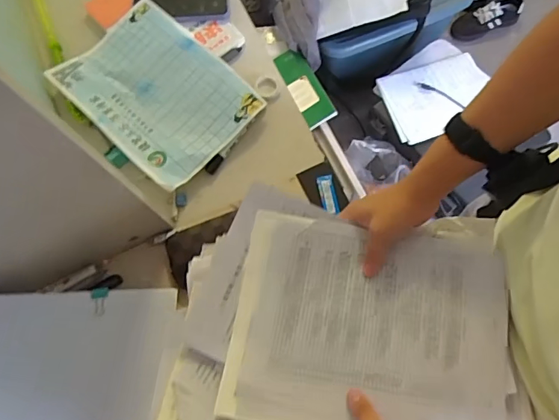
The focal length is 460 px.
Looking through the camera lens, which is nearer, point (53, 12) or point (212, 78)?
point (212, 78)

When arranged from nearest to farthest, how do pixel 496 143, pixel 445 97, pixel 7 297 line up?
1. pixel 496 143
2. pixel 7 297
3. pixel 445 97

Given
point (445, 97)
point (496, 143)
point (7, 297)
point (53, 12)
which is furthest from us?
point (445, 97)

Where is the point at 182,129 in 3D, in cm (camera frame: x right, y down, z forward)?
(-14.7, -12.6, 72.5)

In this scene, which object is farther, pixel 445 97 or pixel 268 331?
pixel 445 97

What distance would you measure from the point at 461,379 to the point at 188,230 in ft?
1.333

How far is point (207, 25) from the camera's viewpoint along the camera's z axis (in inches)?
30.46

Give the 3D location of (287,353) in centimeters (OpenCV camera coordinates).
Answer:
(1.2, 15.2, 52.5)

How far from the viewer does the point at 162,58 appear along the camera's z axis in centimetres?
74.3

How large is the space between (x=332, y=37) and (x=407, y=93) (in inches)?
10.52

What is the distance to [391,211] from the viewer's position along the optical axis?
0.504 meters

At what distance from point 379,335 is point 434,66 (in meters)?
1.004

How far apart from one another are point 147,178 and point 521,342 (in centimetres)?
54.1

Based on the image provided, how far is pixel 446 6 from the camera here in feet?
4.236

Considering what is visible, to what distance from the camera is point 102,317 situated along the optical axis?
2.086ft

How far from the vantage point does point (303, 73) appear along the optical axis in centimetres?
126.6

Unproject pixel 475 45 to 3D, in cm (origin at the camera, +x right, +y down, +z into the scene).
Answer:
(71.1, -59.6, 156.1)

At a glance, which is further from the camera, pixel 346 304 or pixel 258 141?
pixel 258 141

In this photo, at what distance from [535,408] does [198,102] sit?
1.952ft

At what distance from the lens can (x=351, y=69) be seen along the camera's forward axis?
4.520 ft

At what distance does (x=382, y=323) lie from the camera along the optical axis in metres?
0.527

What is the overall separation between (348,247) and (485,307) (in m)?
0.164

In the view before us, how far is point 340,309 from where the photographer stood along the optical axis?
21.15 inches
